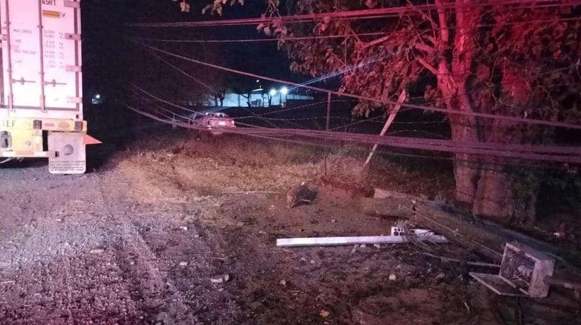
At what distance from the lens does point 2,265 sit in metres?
5.23

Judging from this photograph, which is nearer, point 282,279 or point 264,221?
point 282,279

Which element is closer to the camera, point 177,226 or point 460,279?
point 460,279

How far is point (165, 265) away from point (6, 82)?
6.00 meters

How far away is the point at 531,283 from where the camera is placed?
4715mm

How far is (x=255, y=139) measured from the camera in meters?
17.5

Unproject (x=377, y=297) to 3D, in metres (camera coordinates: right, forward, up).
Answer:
(0.90, 4.82, -1.40)

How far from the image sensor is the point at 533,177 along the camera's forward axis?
740 centimetres

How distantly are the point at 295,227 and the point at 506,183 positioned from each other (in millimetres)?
3541

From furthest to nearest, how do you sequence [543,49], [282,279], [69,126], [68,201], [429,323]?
[69,126]
[68,201]
[543,49]
[282,279]
[429,323]

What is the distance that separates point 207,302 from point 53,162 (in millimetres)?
6798

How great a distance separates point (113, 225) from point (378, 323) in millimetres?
4400

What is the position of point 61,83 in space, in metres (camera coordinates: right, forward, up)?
(-4.66, 9.41, 1.61)

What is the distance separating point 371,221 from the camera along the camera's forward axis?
7.72 m

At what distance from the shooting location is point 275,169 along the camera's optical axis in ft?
38.0

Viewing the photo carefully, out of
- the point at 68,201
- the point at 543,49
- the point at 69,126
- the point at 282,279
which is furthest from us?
the point at 69,126

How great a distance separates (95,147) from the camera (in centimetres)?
1471

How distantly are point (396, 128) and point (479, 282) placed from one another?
14678 millimetres

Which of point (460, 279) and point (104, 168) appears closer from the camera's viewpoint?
point (460, 279)

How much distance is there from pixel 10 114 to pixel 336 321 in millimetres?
8056

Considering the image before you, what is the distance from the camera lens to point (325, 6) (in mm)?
9055

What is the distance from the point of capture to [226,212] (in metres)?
7.95

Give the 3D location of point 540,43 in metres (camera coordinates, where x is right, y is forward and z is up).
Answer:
(3.55, 6.57, 1.68)
